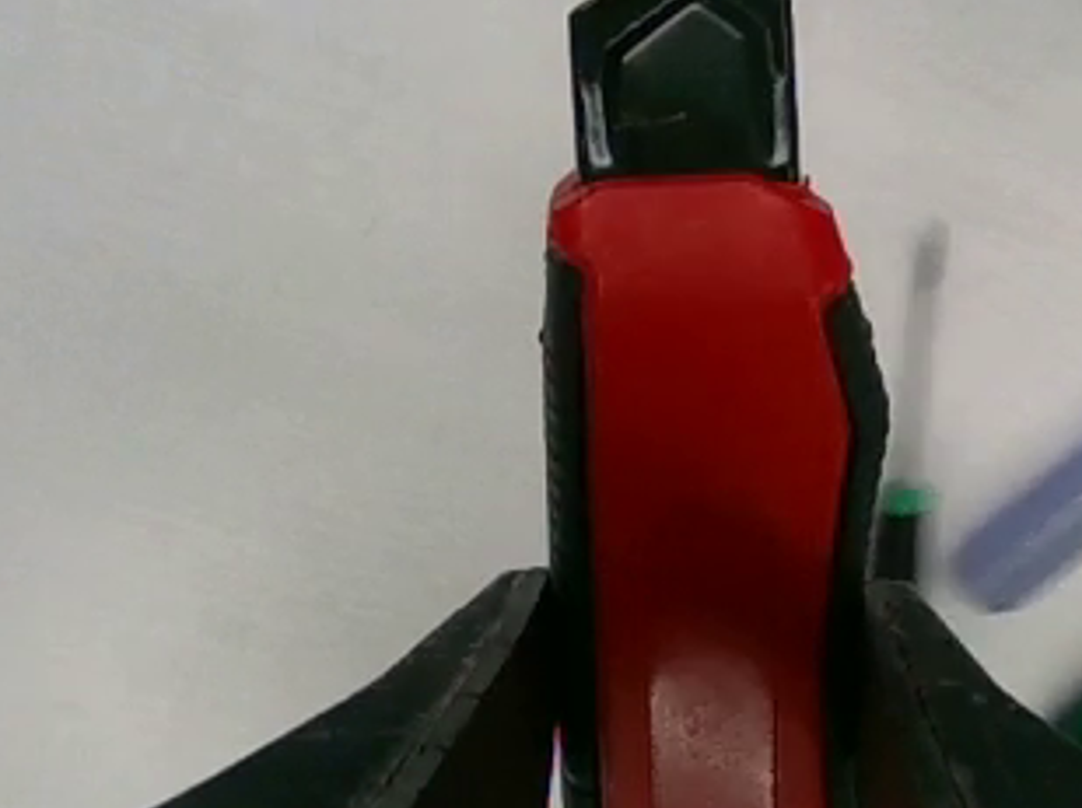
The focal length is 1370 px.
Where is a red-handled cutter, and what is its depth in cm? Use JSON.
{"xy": [695, 348], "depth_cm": 12.2}
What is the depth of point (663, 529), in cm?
12.7
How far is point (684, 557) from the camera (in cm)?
12.8
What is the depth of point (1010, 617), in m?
0.280
